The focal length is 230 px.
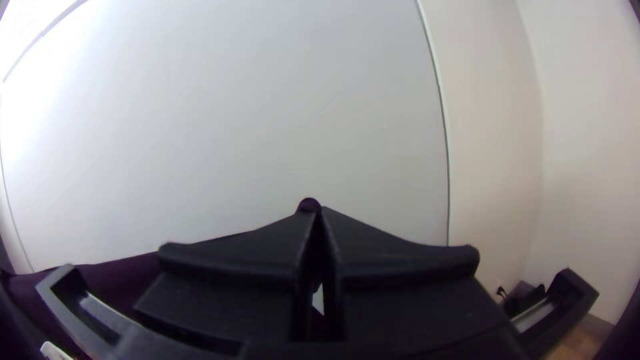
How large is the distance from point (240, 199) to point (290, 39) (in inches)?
14.76

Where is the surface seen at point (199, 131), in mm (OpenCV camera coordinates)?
(-258, -47, 440)

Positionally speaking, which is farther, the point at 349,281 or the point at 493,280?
the point at 493,280

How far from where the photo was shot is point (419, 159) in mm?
594

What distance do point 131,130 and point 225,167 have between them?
25.7cm

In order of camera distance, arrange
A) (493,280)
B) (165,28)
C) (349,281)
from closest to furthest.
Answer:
1. (349,281)
2. (165,28)
3. (493,280)

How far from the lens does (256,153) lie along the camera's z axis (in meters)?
0.48

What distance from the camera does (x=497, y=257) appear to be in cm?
57.7

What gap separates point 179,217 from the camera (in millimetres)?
443

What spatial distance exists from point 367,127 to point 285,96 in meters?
0.21

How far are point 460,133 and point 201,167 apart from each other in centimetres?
70.8

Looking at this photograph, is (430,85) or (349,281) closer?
(349,281)

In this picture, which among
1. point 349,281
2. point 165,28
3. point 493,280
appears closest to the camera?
point 349,281

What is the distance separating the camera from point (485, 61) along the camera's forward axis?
0.62m

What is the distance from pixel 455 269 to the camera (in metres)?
0.04

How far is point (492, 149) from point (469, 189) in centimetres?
18.7

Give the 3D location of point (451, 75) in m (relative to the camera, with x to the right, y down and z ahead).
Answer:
(0.390, -0.231, 0.577)

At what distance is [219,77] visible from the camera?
1.439 ft

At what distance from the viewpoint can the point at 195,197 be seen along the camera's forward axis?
450 mm

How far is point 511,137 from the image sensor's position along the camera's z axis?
2.286ft

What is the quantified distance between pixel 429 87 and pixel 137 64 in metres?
0.76

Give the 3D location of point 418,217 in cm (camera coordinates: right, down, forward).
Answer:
(29.0, 19.1, 61.8)
